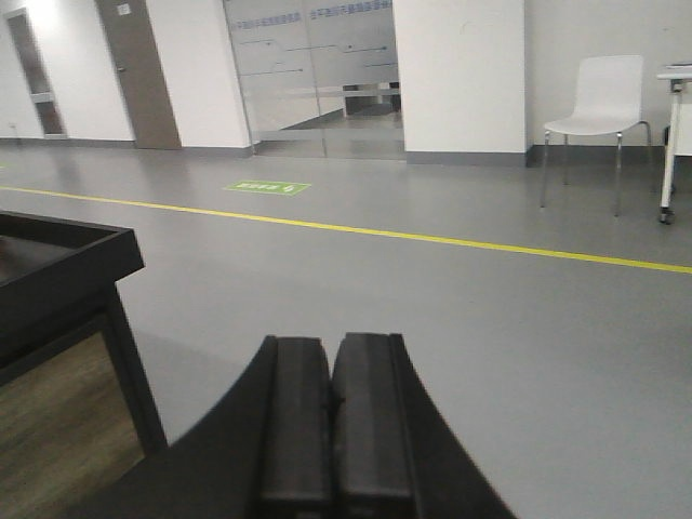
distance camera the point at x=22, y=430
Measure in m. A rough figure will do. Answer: Around 1.1 meters
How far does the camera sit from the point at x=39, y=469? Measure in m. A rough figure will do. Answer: Around 1.2 meters
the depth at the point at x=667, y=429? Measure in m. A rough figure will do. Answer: Around 1.4 meters
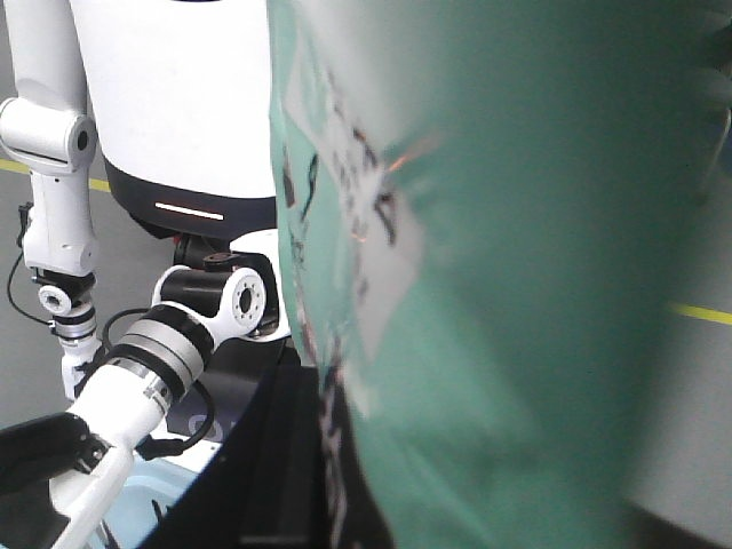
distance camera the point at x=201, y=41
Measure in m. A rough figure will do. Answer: Around 0.5 meters
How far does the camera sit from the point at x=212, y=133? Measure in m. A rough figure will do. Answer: Around 0.6 meters
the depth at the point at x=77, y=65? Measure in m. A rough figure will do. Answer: Around 0.7 meters
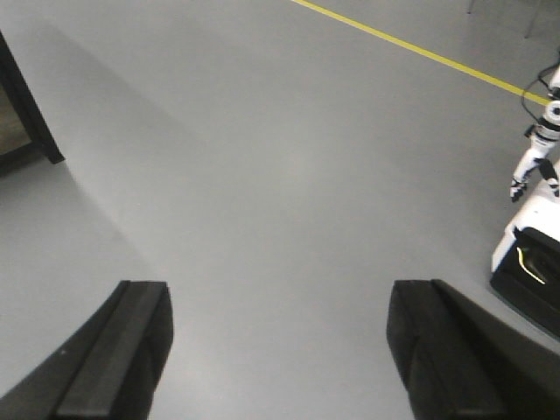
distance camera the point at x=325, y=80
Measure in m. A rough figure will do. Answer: Around 2.1 meters
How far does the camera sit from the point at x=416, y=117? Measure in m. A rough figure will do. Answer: Around 1.9 meters
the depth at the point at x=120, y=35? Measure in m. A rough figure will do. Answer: Around 2.4 meters
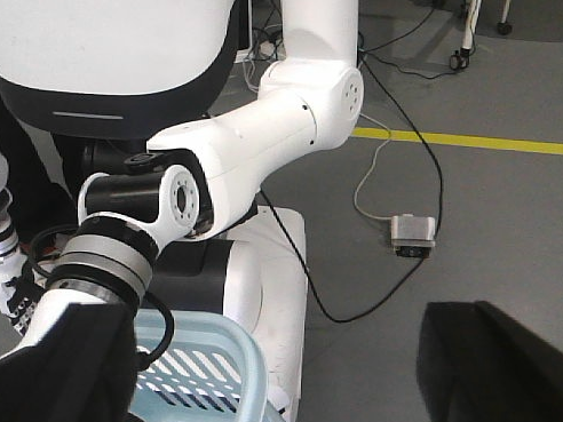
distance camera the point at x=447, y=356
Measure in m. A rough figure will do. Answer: Around 0.1 meters
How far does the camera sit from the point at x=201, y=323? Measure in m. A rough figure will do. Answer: Around 0.5 meters
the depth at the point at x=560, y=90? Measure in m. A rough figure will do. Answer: Around 2.1 meters
